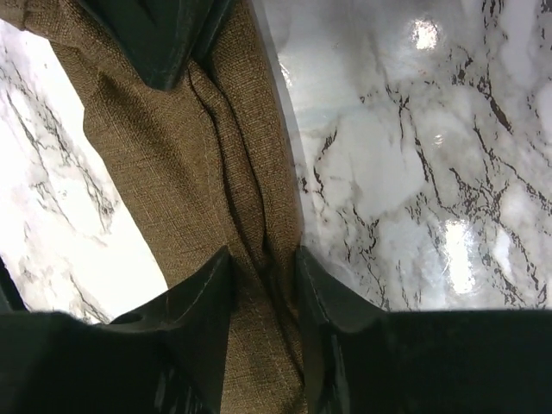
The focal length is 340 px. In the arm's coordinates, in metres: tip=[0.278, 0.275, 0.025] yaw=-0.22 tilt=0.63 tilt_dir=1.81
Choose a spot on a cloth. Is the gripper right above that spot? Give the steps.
Cloth: pixel (194, 154)
Spot straight below the gripper: (264, 253)
Offset right in the picture ≈ -0.029 m
Offset up in the picture ≈ 0.043 m
Picture right, in the arm's axes = (cos(yaw), sin(yaw)) = (cos(-0.22), sin(-0.22)) = (0.976, -0.218)
Picture up, in the arm's axes = (-sin(yaw), cos(yaw)) = (0.218, 0.976)
Move = offset right × picture right + offset up × picture up = -0.029 × (0.976, -0.218) + 0.043 × (0.218, 0.976) = (-0.019, 0.048) m
Goal = tip + move = (0.278, 0.275) + (-0.019, 0.048) = (0.259, 0.323) m
Length of the move = √((-0.019)² + 0.048²) = 0.052 m
Lined up (within 0.02 m)? 0.052 ≥ 0.02, so no
